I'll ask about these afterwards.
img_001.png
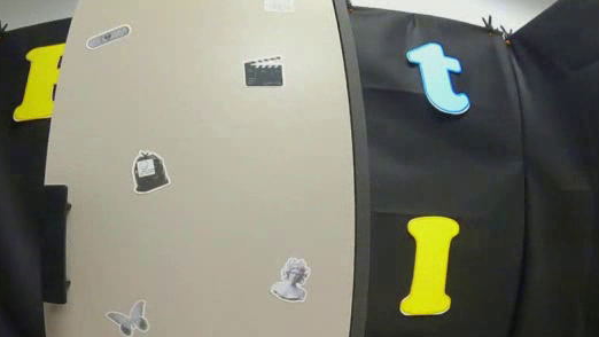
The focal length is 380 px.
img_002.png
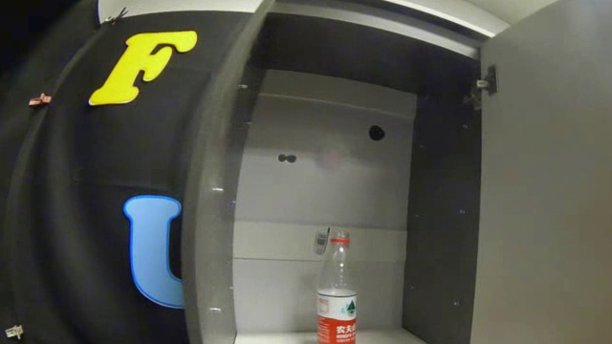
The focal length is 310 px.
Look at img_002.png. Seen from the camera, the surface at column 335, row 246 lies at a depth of 45.7 cm.
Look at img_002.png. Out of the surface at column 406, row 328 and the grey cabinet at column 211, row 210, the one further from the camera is the surface at column 406, row 328.
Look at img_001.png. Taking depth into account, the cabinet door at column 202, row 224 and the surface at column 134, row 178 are 9.8 cm apart.
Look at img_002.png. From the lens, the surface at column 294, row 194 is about 62.3 cm away.
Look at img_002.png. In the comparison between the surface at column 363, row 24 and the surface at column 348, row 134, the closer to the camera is the surface at column 363, row 24.
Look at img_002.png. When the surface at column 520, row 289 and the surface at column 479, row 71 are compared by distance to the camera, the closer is the surface at column 520, row 289.
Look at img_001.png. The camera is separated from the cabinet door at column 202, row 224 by 36.4 cm.
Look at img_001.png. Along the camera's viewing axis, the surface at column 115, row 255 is 35.2 cm out.
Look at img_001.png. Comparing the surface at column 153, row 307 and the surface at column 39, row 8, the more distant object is the surface at column 39, row 8.
